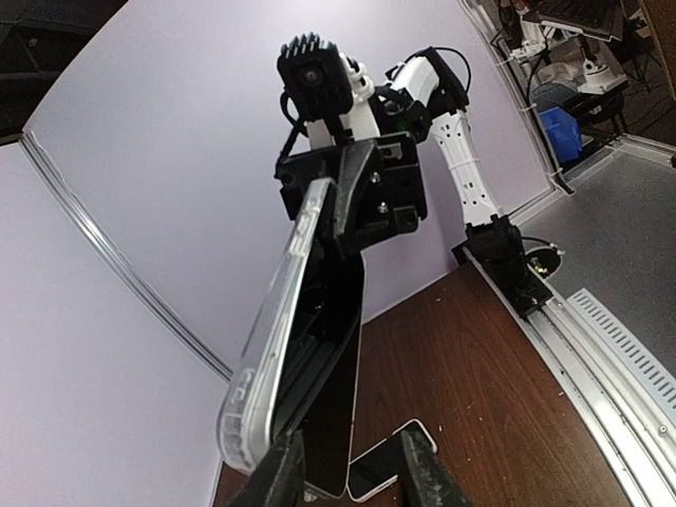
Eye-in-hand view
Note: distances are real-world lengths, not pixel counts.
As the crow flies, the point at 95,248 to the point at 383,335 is 0.768 m.
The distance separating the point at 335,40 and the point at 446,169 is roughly 0.359 m.
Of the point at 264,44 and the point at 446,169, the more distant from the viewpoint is the point at 446,169.
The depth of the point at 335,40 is 0.617 m.
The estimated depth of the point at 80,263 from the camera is 0.708 m.
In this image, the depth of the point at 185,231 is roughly 0.793 m.
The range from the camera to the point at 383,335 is 0.755 m.
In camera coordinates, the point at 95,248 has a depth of 0.778 m.
